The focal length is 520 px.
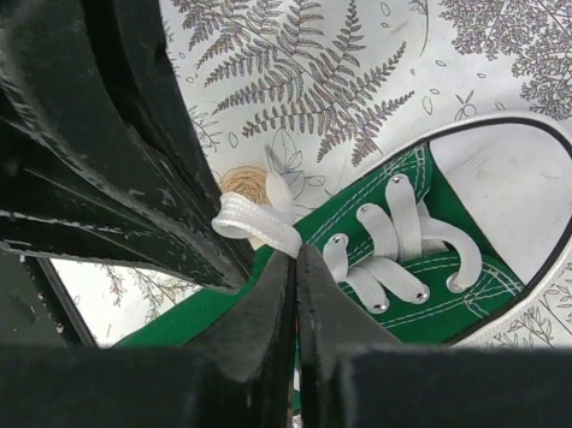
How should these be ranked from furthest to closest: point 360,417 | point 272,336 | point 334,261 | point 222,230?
point 334,261
point 222,230
point 272,336
point 360,417

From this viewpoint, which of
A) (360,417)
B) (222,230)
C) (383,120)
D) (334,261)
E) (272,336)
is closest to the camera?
(360,417)

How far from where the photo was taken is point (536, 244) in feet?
0.687

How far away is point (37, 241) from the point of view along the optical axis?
0.527ft

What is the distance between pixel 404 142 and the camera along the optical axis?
265 millimetres

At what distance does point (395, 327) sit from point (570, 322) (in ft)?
0.282

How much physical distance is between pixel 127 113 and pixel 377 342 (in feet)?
0.286

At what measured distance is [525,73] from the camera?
0.254 meters

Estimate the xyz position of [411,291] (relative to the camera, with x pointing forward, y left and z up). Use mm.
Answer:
(209, -50, -31)

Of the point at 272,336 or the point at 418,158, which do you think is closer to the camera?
the point at 272,336

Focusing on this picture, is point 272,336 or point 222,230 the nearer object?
point 272,336

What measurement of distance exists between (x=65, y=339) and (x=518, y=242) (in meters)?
0.242

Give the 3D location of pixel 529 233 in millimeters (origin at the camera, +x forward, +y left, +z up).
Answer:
(209, -99, -8)

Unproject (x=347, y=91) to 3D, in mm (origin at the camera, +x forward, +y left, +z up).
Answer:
(276, -33, 66)

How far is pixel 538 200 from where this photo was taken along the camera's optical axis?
8.14 inches

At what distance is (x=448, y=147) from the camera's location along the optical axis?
0.721 feet

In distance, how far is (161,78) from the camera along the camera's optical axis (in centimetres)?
13.4

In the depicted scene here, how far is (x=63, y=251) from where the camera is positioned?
0.164m

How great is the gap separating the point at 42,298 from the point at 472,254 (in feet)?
0.780

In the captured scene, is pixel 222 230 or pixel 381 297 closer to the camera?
pixel 222 230

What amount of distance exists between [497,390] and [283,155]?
251 mm

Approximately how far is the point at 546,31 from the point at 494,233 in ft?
0.390

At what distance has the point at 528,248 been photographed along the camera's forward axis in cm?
21.0
